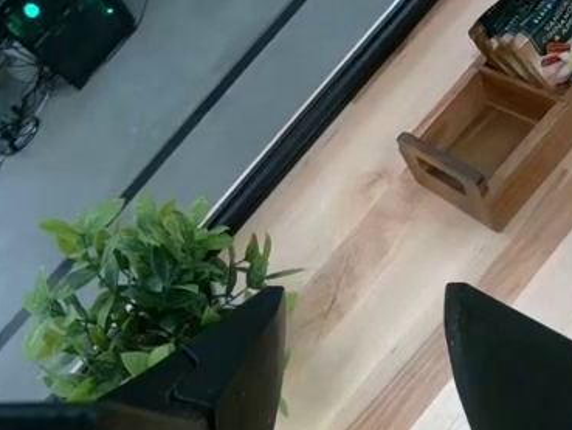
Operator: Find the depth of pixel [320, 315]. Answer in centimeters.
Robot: 37.8 centimeters
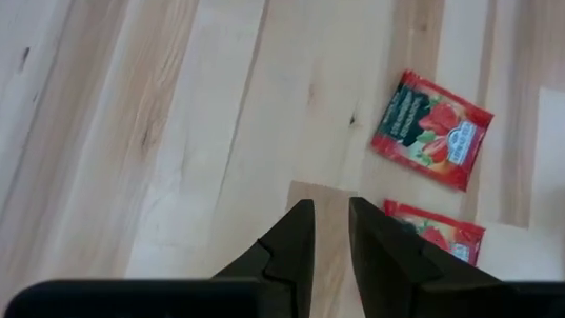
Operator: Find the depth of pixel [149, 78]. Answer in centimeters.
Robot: 22.7 centimeters
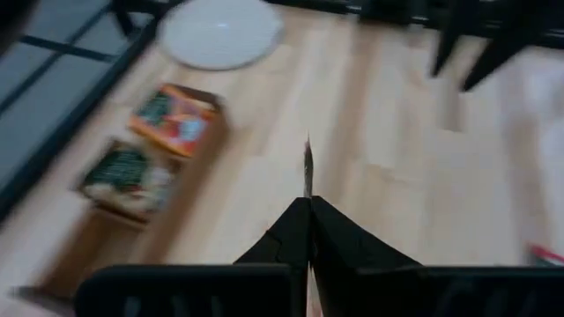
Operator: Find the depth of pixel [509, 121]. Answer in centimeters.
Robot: 37.9 centimeters
